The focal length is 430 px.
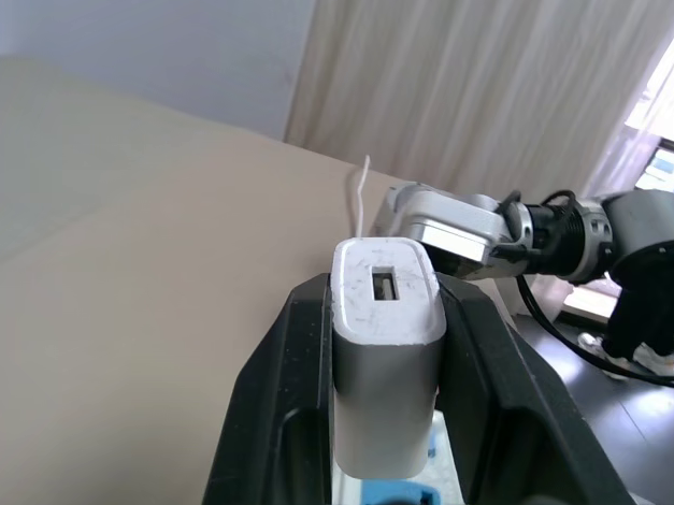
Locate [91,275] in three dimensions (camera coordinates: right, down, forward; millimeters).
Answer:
(-164, 15, 281)

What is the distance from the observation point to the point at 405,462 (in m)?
0.10

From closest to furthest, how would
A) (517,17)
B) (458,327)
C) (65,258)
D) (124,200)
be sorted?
(458,327) → (65,258) → (124,200) → (517,17)

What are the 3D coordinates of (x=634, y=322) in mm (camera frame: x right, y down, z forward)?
(214, 51, 301)

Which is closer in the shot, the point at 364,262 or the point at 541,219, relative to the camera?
the point at 364,262

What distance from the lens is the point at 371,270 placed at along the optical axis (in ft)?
0.30

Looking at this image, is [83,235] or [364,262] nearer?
[364,262]

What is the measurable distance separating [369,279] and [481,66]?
1.58 metres

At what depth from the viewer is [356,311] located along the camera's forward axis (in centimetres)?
8.2

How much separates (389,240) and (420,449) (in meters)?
0.05

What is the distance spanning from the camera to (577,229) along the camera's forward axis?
29.8cm

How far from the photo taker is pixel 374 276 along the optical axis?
0.09 m

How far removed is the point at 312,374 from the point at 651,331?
0.33m

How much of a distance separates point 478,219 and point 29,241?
0.30 metres

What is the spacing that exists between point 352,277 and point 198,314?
0.696 feet

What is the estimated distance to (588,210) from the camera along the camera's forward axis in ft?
1.00

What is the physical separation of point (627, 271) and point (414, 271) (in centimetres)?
26.9

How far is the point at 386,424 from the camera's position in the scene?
0.09 meters

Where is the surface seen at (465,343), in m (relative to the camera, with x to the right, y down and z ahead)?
(0.021, 0.015, 0.070)

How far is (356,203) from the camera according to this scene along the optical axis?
1.760ft

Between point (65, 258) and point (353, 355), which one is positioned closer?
point (353, 355)

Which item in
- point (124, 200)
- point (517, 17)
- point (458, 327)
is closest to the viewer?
point (458, 327)

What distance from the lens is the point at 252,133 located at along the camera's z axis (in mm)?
695
